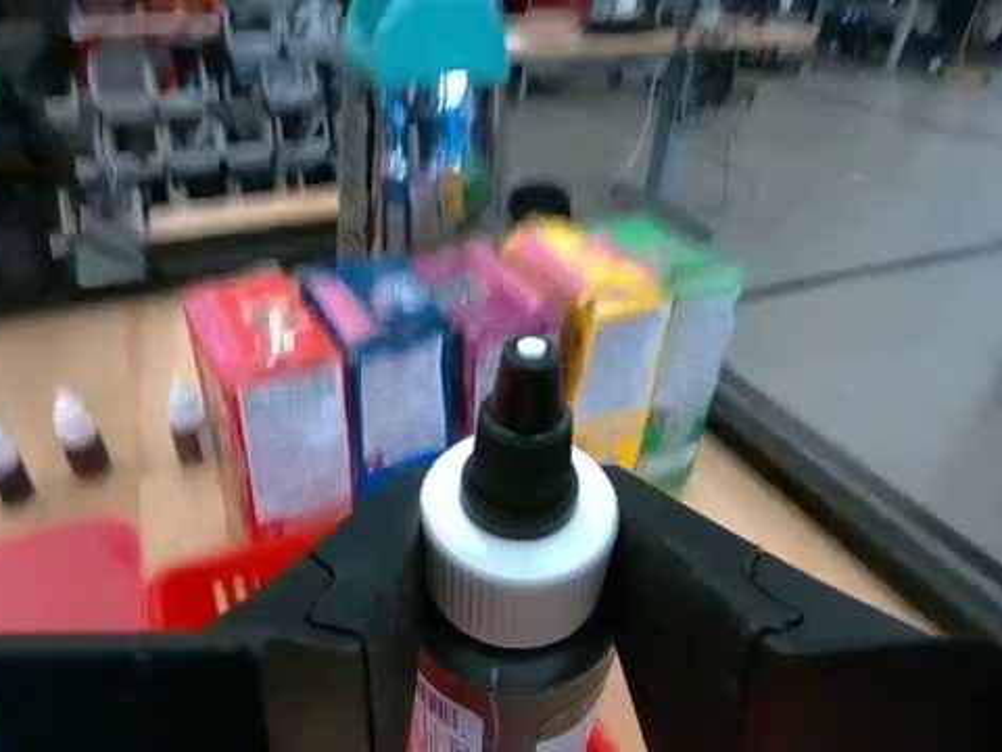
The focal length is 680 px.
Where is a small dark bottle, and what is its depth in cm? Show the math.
Position in the image: (76, 427)
Opposite edges: (61, 390), (96, 478)
Size in the image = √((96 − 61)² + (478 − 390)²) = 95 px
True size ≈ 4.8 cm
Distance from the camera = focal length × true size / size in the image = 680 × 4.8 / 95 = 34.4 cm
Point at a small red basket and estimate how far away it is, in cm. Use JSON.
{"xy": [211, 583], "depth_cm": 23.4}
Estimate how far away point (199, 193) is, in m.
2.034
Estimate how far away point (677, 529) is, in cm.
8.0
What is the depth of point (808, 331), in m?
2.186
